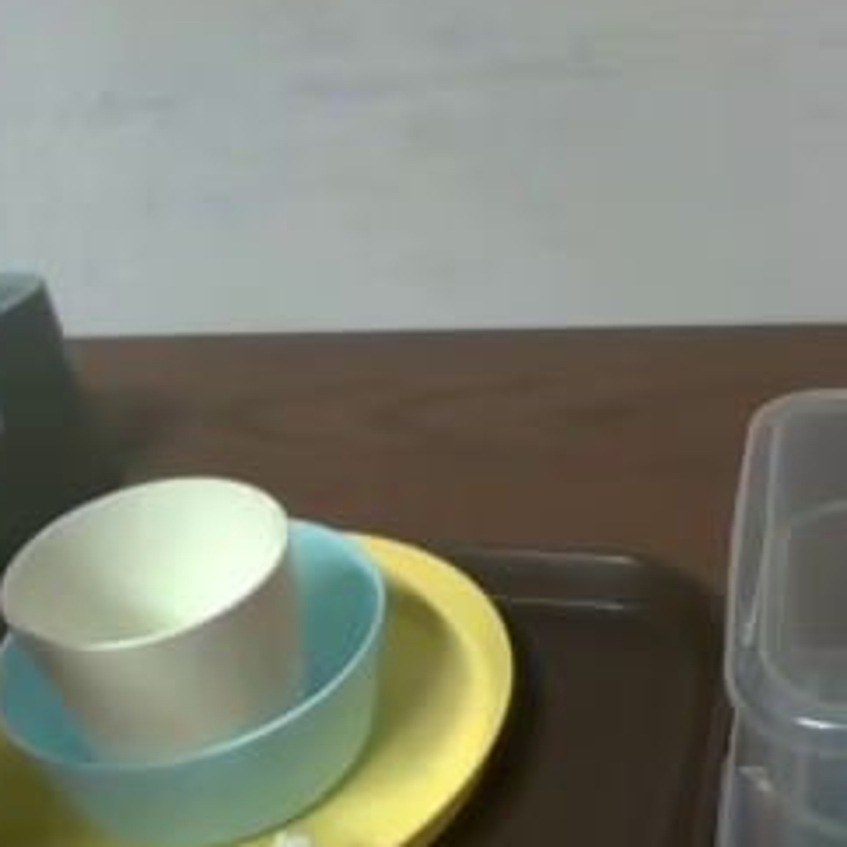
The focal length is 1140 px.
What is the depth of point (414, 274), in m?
0.63
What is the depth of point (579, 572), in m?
0.41
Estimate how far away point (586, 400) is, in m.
0.54
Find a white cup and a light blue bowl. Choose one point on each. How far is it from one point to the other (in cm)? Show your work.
White cup: at (148, 600), depth ≈ 32.1 cm
Light blue bowl: at (201, 799), depth ≈ 30.4 cm
Difference in the image plane ≈ 5.5 cm
Depth difference = 32.1 - 30.4 = 1.7 cm
Straight-line distance = √(difference in the image plane² + depth difference²) = √(5.5² + 1.7²) = 5.8 cm
